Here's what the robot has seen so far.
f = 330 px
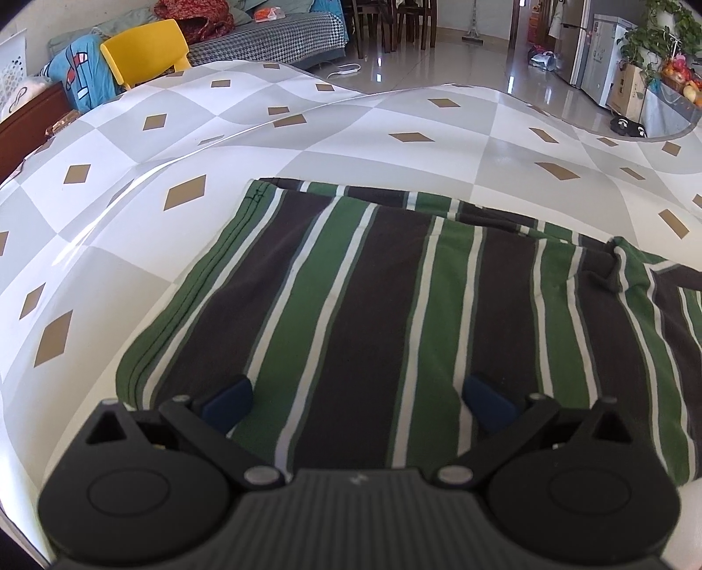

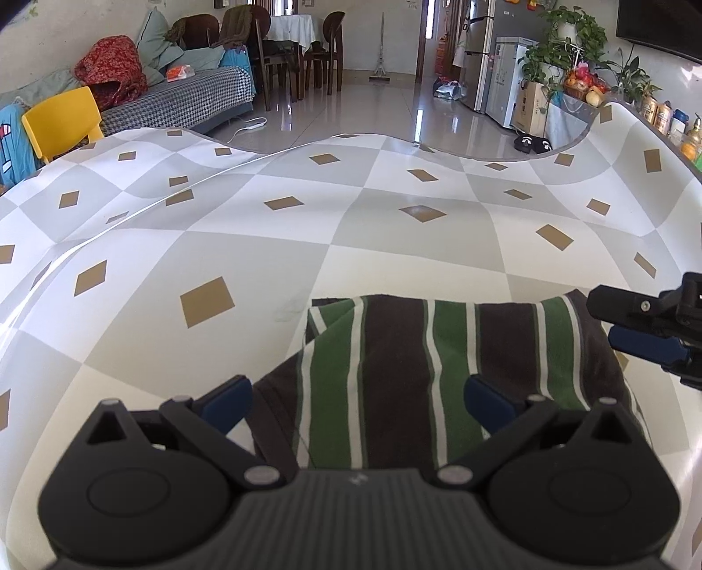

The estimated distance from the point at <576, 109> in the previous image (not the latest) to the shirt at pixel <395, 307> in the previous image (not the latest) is 232 cm.
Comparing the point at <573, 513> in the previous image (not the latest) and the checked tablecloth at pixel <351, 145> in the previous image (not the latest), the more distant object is the checked tablecloth at pixel <351, 145> in the previous image (not the latest).
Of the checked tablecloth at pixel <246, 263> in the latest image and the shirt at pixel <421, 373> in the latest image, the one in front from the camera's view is the shirt.
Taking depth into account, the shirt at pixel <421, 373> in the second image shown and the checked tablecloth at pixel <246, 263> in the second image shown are 19 cm apart.
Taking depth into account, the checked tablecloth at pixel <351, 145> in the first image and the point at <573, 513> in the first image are 35 cm apart.
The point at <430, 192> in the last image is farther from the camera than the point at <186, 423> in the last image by 40 cm.
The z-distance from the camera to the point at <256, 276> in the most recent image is 28 cm.
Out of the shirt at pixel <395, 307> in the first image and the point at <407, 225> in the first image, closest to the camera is the shirt at pixel <395, 307> in the first image.
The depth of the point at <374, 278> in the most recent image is 28 cm.
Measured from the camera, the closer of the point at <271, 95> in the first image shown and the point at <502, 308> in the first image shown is the point at <502, 308> in the first image shown.
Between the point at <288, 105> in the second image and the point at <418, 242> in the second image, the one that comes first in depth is the point at <418, 242> in the second image.
